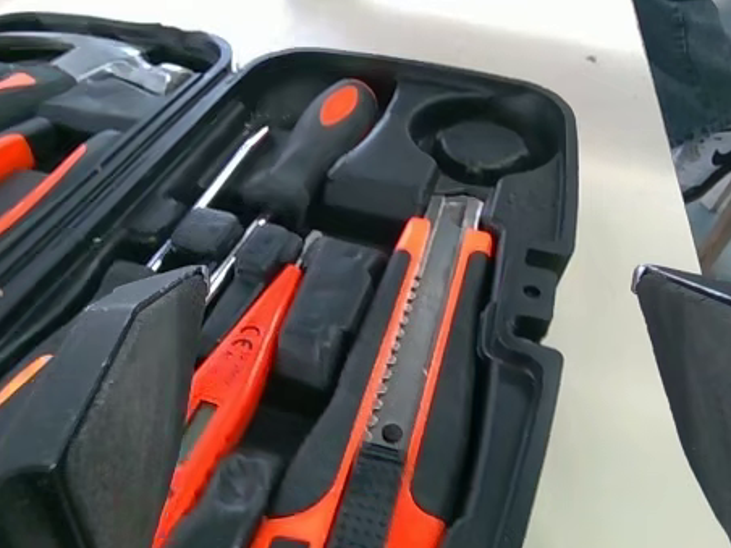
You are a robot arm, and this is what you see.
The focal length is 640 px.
- the spot at (317, 404)-the spot at (494, 222) closer to camera: The spot at (317, 404).
- sensor-to-spot at (636, 117) distance: 30.2 cm.
- camera range to the slim orange tester at (235, 400): 16.1 cm.
